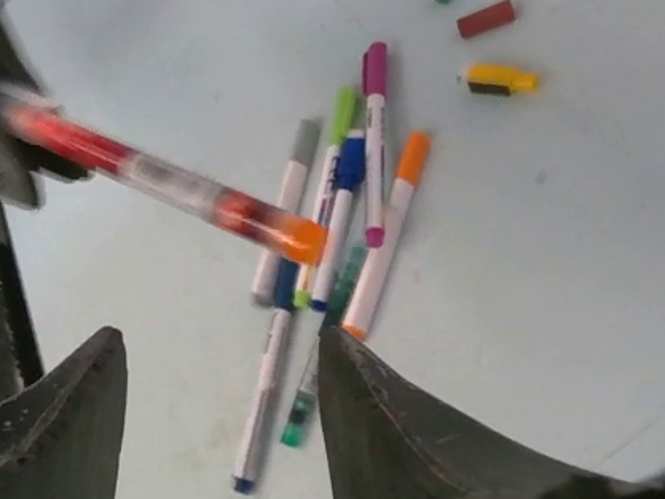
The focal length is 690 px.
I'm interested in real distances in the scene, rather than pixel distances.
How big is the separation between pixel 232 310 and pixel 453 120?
167 mm

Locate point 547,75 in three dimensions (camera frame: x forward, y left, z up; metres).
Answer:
(0.385, -0.111, 0.092)

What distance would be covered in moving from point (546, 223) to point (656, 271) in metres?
0.052

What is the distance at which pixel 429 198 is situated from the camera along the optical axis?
38.4cm

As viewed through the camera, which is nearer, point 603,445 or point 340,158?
point 603,445

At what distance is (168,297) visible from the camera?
1.420 ft

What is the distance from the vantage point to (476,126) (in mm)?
390

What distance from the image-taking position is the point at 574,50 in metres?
0.384

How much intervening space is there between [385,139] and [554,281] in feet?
0.422

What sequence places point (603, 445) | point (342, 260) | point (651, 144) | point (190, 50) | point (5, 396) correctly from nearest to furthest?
1. point (603, 445)
2. point (651, 144)
3. point (342, 260)
4. point (5, 396)
5. point (190, 50)

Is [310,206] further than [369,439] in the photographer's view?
Yes

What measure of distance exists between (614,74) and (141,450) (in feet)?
1.075

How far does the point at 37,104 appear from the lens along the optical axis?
0.641 feet

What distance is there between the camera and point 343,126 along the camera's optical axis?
0.416m

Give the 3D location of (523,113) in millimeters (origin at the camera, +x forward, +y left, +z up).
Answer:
(381, -98, 71)

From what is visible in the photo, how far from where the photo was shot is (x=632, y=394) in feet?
1.005

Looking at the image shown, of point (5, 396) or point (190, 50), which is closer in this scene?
point (5, 396)

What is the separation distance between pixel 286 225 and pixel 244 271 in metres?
0.273

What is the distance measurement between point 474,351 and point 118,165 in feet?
0.723

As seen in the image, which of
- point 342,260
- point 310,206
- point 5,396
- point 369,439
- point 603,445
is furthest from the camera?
point 5,396

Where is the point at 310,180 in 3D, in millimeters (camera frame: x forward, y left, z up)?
(422, 15, 42)

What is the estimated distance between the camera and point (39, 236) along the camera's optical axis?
1.688ft

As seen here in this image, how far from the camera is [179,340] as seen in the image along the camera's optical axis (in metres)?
0.416
